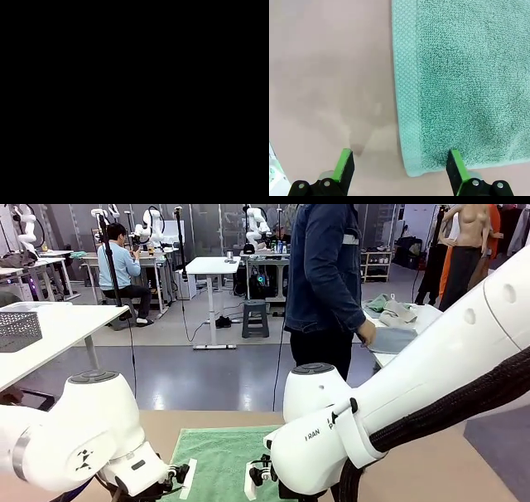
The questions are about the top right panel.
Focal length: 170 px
camera range to point (331, 87): 13 cm
viewer distance to the towel near (474, 68): 11 cm
3D distance between point (367, 162) and point (410, 190): 6 cm
point (367, 162) or point (423, 100) farther away: point (367, 162)
camera depth of point (474, 116): 12 cm
